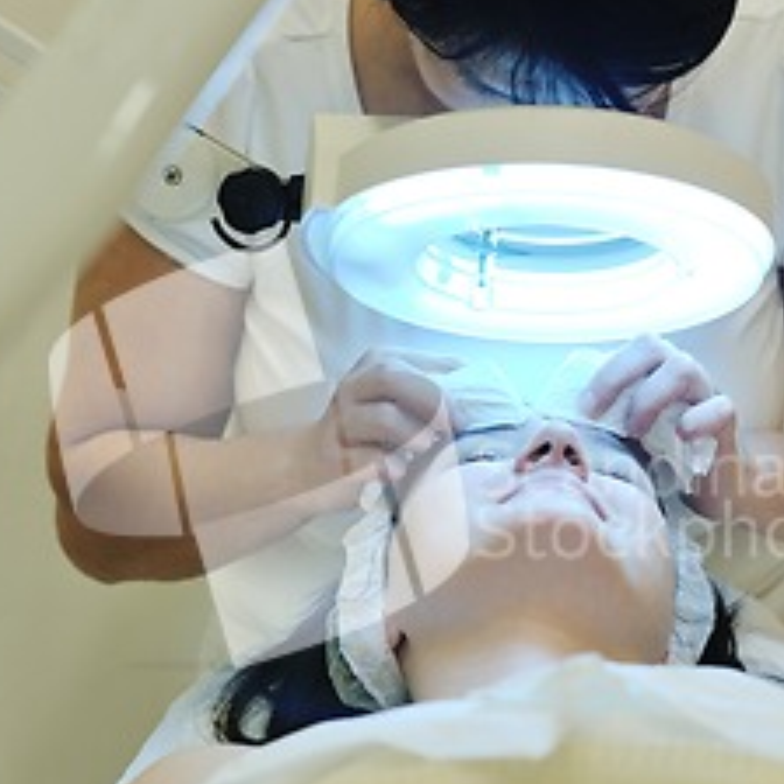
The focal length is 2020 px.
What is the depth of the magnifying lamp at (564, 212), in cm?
115.5
